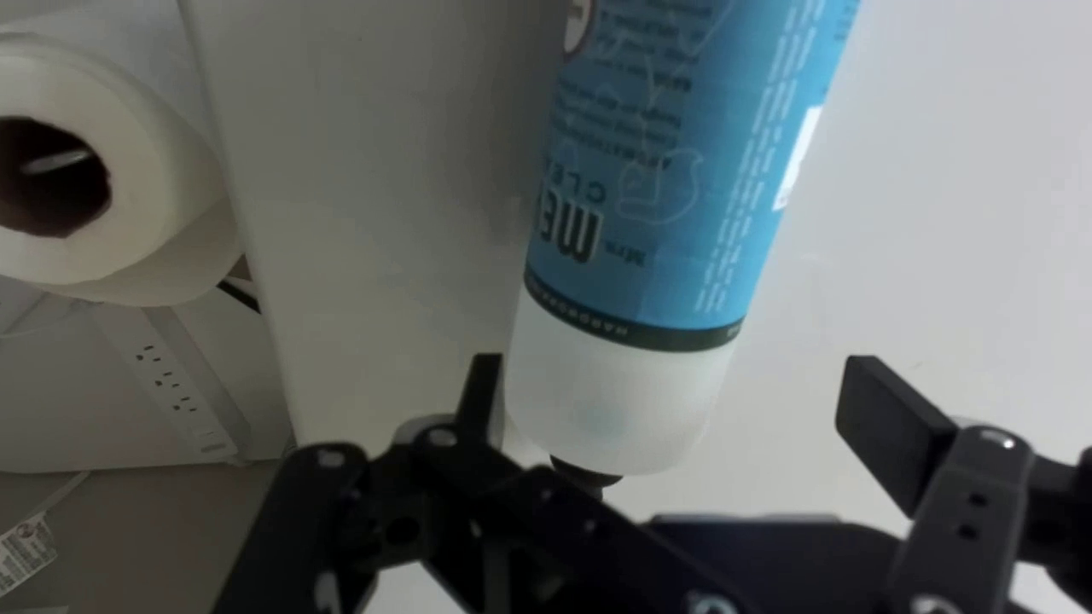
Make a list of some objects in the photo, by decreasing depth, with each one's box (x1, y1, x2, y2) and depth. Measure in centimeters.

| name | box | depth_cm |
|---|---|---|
| white power strip | [91, 305, 250, 462] | 54.7 |
| white paper tag | [0, 513, 58, 597] | 49.7 |
| white paper towel roll | [0, 0, 241, 306] | 21.3 |

